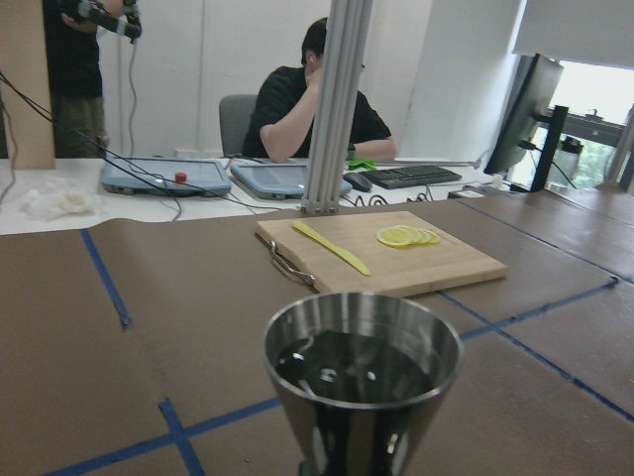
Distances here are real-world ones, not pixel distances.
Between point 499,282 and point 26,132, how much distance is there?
106.2 cm

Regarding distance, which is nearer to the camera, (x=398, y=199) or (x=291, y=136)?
(x=398, y=199)

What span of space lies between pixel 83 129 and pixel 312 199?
3.377 ft

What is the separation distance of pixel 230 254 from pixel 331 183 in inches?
10.27

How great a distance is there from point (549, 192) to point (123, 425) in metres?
1.289

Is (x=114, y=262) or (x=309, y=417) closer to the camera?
(x=309, y=417)

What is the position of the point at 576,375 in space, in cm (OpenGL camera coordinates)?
(29.0, -15.1, -51.6)

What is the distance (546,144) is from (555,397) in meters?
1.101

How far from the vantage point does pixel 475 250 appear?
0.766 metres

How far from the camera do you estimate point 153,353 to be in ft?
1.428

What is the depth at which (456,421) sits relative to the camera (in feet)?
1.371

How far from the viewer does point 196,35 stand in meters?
2.445

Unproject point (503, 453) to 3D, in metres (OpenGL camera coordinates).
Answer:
(0.159, -0.182, -0.392)

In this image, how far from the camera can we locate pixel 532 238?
925 mm

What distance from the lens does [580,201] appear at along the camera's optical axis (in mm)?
1286

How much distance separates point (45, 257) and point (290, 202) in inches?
27.09

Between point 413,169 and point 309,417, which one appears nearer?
point 309,417

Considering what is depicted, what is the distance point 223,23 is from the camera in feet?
8.197

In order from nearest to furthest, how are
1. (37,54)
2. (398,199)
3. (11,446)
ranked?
(11,446) < (37,54) < (398,199)

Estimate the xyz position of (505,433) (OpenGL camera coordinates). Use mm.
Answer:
(169, -174, -413)

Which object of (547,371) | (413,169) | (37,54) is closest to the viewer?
(547,371)

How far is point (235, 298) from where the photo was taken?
544 mm

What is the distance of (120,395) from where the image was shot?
38.2 centimetres
